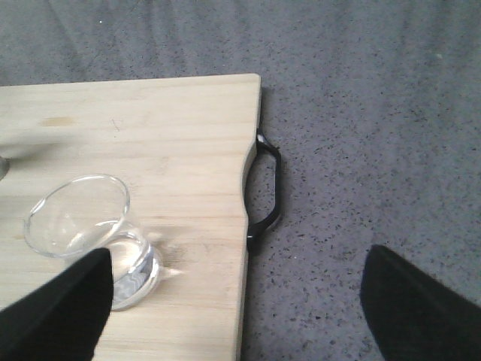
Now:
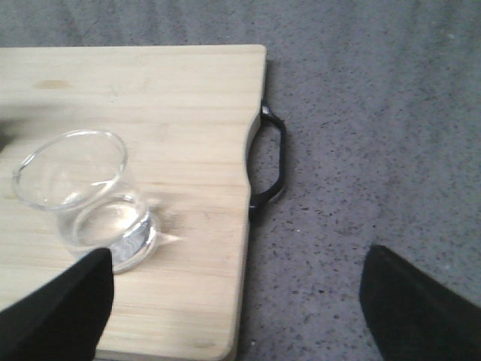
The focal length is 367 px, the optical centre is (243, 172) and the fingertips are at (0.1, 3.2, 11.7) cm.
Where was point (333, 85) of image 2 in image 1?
[325, 110]
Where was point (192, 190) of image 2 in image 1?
[192, 223]
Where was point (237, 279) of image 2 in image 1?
[236, 310]
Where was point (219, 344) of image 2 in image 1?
out of view
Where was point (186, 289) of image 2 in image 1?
[188, 323]
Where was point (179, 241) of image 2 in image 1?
[180, 274]
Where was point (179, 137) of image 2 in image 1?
[178, 170]
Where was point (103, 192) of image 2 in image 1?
[108, 236]
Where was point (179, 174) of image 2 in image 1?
[179, 207]
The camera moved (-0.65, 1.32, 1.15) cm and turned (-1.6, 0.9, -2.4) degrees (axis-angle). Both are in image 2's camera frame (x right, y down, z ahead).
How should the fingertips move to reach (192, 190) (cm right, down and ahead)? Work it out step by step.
Same point in image 1: (192, 223)
Lens distortion: small
Without the rotation = (192, 223) rotated by (1.6, -0.9, 2.4) degrees = (184, 210)
Parallax in y = 210 - 190 = 20 px
Pixels from centre = 210 - 172 = 38 px
Depth = (focal length · move down - pixels from centre · move ahead) / parallax = (367 · 1.32 - 38 · 1.15) / 20 = (484.44 - 43.7) / 20 = 440.74 / 20 = 22.0 cm
Right of the camera = (x - centre x) · depth / focal length = (192 - 243) · 22.0 / 367 = -3.1 cm
Down from the camera = (y - centre y) · depth / focal length = (190 - 172) · 22.0 / 367 = 1.1 cm
Offset = (right, down, depth) - fingertips = (-3.1, 1.1, 22.0) - (0.1, 3.2, 11.7) = (-3.2, -2.1, 10.3) cm
Between the fingers? no
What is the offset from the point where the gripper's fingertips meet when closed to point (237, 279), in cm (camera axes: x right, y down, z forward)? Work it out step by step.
Same point in image 1: (236, 310)
Lens distortion: small
Without the rotation = (236, 310) rotated by (1.6, -0.9, 2.4) degrees = (225, 298)
Parallax in y = 298 - 279 = 19 px
Pixels from centre = 298 - 172 = 126 px
Depth = (focal length · move down - pixels from centre · move ahead) / parallax = (367 · 1.32 - 126 · 1.15) / 19 = (484.44 - 144.9) / 19 = 339.54 / 19 = 17.9 cm
Right of the camera = (x - centre x) · depth / focal length = (237 - 243) · 17.9 / 367 = -0.3 cm
Down from the camera = (y - centre y) · depth / focal length = (279 - 172) · 17.9 / 367 = 5.2 cm
Offset = (right, down, depth) - fingertips = (-0.3, 5.2, 17.9) - (0.1, 3.2, 11.7) = (-0.4, 2.0, 6.2) cm
Between the fingers? no
